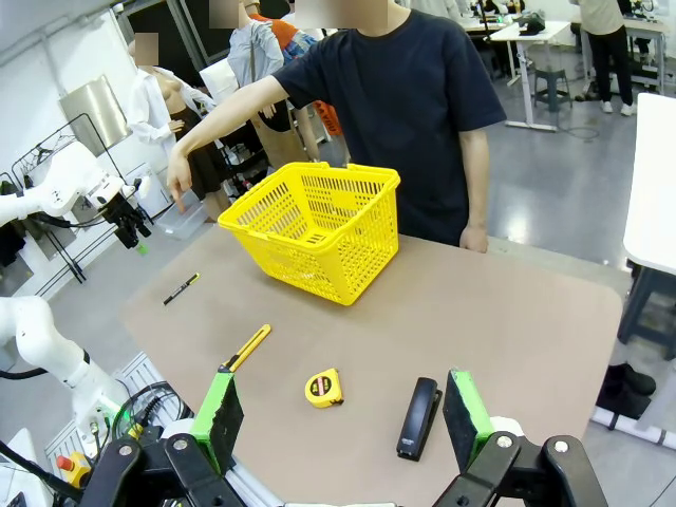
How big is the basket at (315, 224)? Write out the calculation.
True span ≈ 37.8 cm
Opposite edges: (221, 226), (397, 238)
Span in the image = √((397 − 221)² + (238 − 226)²) = 176 px
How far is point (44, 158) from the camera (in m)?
2.99
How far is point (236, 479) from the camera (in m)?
0.67
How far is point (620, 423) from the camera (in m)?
1.06
